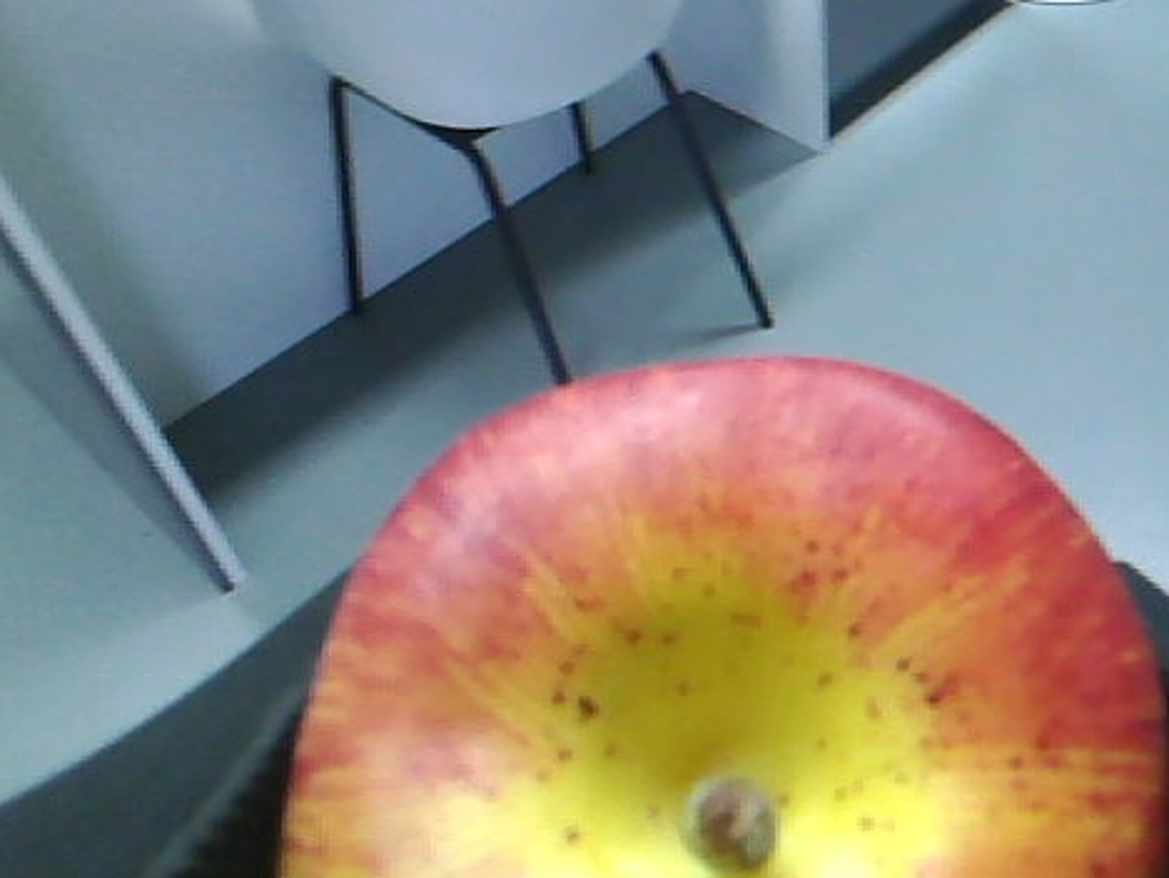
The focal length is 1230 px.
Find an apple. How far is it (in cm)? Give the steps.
Pixel: (731, 664)
Edges: (320, 665), (1155, 665)
Span in pixels = 1155 - 320 = 835 px
Real span ~ 6.0 cm
Distance from the camera = focal length * real span / span in pixels = 1230 * 6.0 / 835 = 8.8 cm
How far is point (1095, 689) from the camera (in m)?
0.088
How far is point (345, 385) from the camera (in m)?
1.794
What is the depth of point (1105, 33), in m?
2.337
